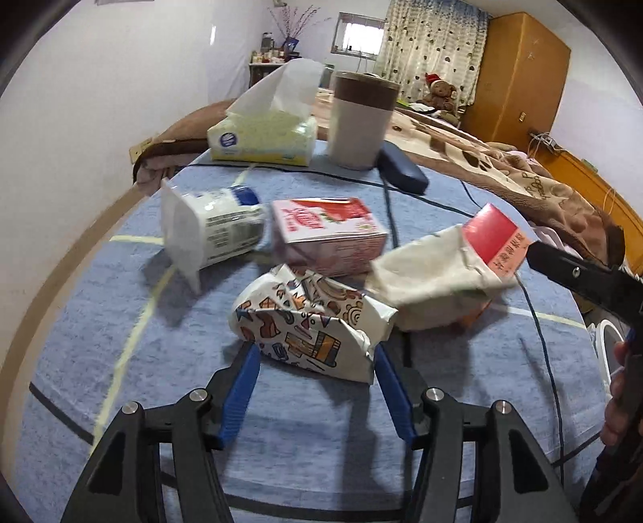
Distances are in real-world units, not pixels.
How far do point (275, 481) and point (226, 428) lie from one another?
47 mm

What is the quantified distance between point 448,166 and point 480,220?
48.5 centimetres

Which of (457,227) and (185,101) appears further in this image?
(185,101)

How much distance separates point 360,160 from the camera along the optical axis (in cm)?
28.8

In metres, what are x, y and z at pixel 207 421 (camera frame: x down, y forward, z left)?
(0.043, 0.062, 0.034)

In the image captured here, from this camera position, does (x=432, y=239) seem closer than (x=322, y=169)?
Yes

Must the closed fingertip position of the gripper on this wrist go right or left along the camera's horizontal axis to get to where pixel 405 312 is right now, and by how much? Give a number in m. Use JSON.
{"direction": "right", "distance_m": 0.047}

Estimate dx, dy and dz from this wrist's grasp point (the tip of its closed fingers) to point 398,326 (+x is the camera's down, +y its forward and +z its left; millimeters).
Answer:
(-9, 8, -47)

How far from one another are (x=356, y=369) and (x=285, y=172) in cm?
23.1

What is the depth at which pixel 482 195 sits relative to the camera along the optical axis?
0.339 metres

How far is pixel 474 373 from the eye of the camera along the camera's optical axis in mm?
132

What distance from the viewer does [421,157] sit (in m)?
0.547

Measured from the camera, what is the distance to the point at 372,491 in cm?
8.3

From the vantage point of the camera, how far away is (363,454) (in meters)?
0.097

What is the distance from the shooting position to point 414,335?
14.6 centimetres

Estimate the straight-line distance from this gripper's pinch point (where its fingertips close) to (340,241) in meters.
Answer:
0.062

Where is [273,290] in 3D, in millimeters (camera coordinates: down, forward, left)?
(4, 122, 22)

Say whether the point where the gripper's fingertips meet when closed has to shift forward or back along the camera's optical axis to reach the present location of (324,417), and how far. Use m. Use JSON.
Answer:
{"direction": "back", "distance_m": 0.023}

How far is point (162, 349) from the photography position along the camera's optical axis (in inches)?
4.46

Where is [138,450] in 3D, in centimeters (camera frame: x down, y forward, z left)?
(4.8, 4.4, 5.2)

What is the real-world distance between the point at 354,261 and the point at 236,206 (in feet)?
0.267

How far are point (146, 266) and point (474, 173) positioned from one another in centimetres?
80.4

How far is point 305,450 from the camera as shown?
9.5 cm

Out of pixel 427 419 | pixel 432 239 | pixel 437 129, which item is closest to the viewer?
pixel 427 419

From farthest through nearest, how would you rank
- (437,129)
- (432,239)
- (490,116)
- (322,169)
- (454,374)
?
(490,116), (437,129), (322,169), (432,239), (454,374)

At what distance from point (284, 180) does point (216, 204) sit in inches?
5.50

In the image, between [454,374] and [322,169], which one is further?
[322,169]
